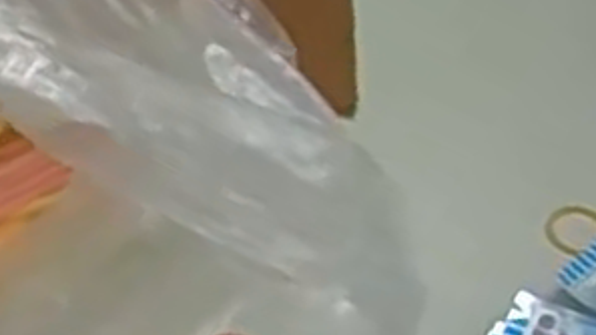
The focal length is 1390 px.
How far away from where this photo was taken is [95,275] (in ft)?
1.43

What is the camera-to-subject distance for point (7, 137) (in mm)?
495

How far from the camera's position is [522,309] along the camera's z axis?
1.448 ft

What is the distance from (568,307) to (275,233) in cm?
12.9

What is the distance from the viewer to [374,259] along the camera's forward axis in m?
0.37

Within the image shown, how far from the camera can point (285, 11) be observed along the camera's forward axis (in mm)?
423

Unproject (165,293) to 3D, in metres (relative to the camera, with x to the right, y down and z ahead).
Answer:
(-0.041, 0.039, 0.437)

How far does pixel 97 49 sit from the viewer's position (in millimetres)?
310

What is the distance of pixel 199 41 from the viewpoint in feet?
1.10

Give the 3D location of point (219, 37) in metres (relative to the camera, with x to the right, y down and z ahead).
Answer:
(-0.019, -0.031, 0.340)

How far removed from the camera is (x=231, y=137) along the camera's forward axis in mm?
324

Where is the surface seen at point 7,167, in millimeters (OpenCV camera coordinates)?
(-99, 0, 491)

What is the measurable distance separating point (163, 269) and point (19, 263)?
0.162ft

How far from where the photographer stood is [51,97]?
0.30 meters
